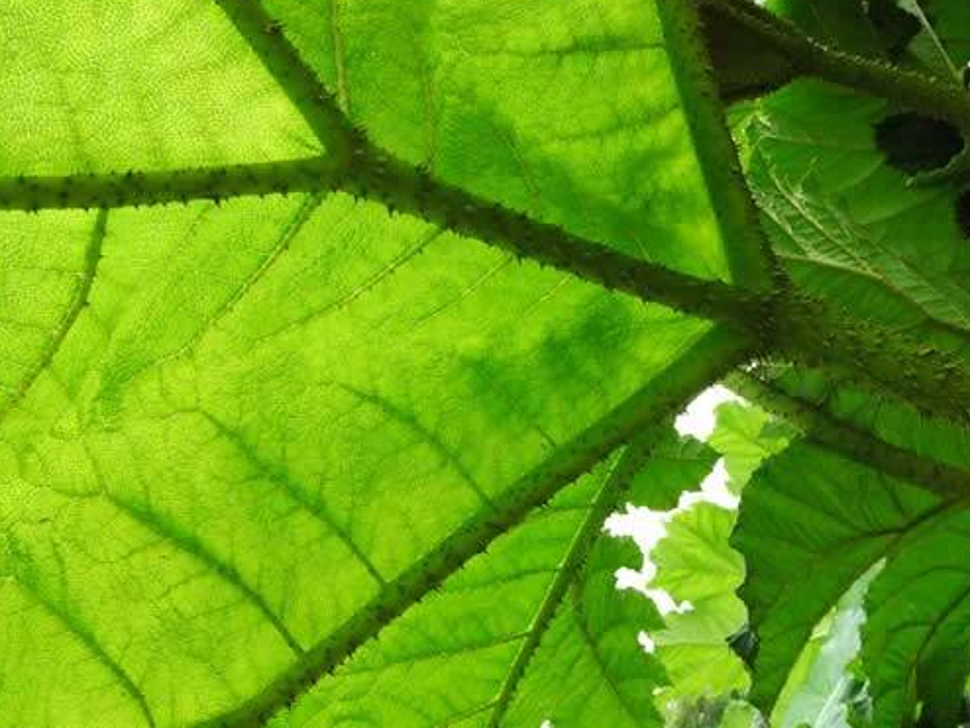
If I'm looking through this camera, how far away is the giant green leaf at column 705, row 601?
Options: 487 centimetres | 899 centimetres | 264 centimetres | 1660 centimetres
Answer: 487 centimetres
If I'm looking through this camera, how far away is the spot at pixel column 409, row 95?
Options: 258 centimetres | 155 centimetres
Answer: 258 centimetres
If I'm looking through this camera, how far away is the spot at pixel column 158, row 585?
Options: 574 centimetres | 268 centimetres
Answer: 268 centimetres
If I'm looking through this camera, how far away is the spot at pixel column 226, row 522?
Options: 581 centimetres | 269 centimetres
Answer: 269 centimetres
If I'm looking through this camera, how far away is the spot at pixel column 67, row 0?
Options: 151 centimetres | 241 centimetres
Answer: 241 centimetres
